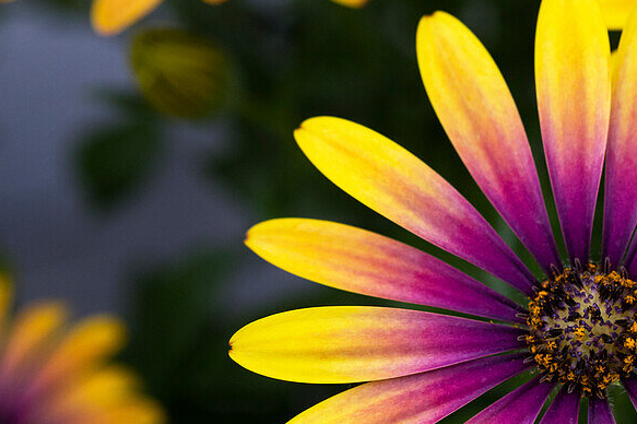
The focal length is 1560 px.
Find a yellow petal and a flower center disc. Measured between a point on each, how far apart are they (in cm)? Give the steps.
Yellow petal: pixel (364, 343), depth ≈ 13.4 cm
Flower center disc: pixel (587, 327), depth ≈ 14.7 cm
Difference in the image plane ≈ 2.0 cm
Depth difference = 14.7 − 13.4 = 1.3 cm
Distance = √(difference in the image plane² + depth difference²) = √(2.0² + 1.3²) = 2.4 cm
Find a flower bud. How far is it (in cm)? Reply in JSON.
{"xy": [180, 72], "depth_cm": 17.0}
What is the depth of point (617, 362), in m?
0.148
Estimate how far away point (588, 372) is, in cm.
14.7
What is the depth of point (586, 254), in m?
0.149
